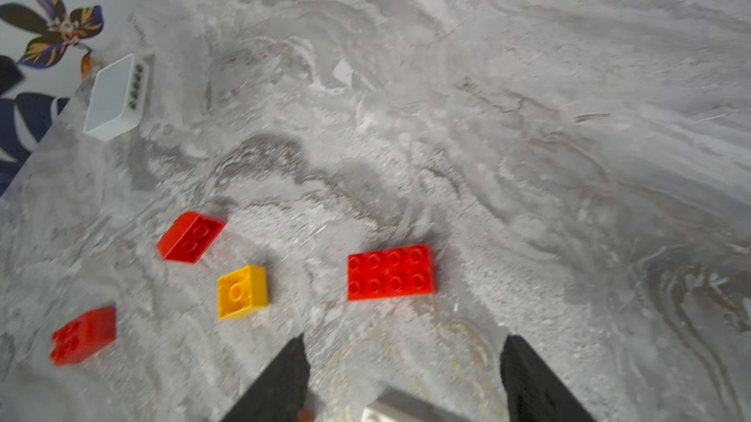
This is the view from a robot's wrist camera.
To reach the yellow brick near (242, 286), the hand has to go left.
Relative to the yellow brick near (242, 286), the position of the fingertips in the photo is lower.
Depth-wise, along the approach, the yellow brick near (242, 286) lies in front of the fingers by 13.1 centimetres.
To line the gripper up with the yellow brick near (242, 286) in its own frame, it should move 13.9 centimetres left and 10.5 centimetres down.
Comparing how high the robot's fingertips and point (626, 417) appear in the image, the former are higher.
